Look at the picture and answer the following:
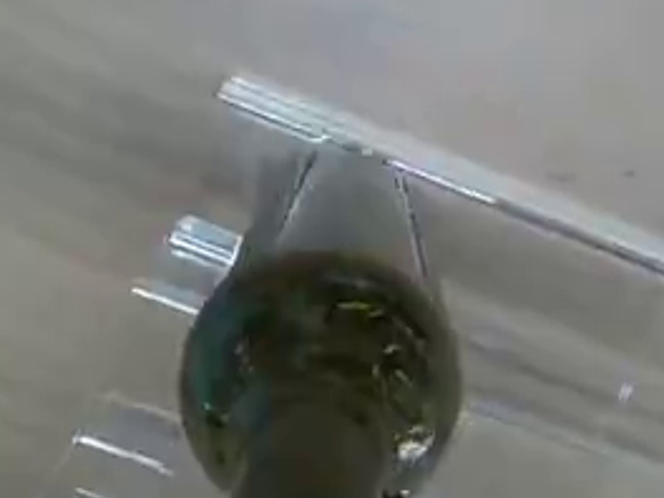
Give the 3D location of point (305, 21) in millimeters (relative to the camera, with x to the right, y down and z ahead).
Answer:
(-12, -109, 469)

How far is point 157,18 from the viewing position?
1.543ft

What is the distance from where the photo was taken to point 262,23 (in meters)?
0.470

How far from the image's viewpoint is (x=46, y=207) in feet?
1.611

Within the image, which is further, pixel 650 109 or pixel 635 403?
pixel 635 403

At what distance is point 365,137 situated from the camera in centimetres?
48.0

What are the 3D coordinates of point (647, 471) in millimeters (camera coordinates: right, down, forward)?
(170, 119, 515)

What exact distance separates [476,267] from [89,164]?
20.0cm

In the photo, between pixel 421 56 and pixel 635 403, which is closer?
pixel 421 56

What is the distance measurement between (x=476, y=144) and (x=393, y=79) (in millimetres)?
52

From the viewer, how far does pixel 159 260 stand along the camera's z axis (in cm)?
49.5

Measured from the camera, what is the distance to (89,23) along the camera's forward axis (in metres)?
0.472

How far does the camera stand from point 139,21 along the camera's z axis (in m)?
0.471

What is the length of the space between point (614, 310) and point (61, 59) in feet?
0.996

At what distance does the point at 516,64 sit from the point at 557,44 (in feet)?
0.071

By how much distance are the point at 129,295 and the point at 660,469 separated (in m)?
0.295

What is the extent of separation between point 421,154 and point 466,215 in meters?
0.038

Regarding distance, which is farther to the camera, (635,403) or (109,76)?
(635,403)

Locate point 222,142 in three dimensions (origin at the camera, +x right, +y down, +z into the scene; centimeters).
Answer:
(-5.3, -5.3, 48.2)

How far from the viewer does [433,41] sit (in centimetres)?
47.0

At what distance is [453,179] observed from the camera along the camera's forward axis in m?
0.484
